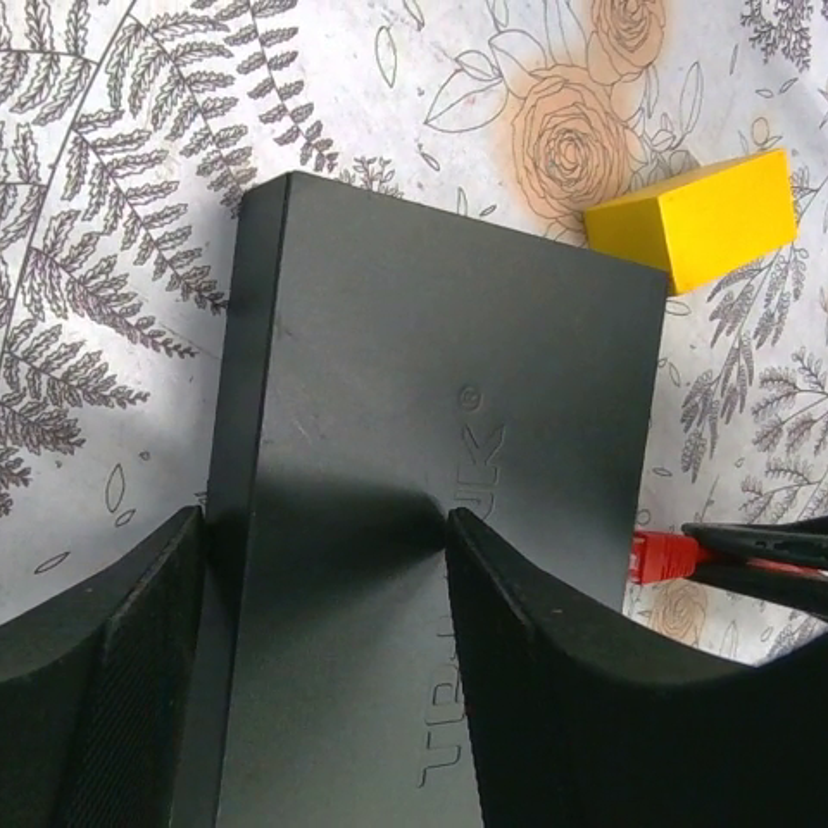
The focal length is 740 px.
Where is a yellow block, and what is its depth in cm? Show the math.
Pixel: (701, 223)
Endpoints: (679, 176), (716, 279)
Span in the image = √((716 - 679)² + (279 - 176)²) = 109 px
Actual span ≈ 2.7 cm
Distance = focal length · actual span / span in the image = 740 · 2.7 / 109 = 18.3 cm
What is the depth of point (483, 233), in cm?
14.8
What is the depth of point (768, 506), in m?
0.243
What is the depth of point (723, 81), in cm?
21.3
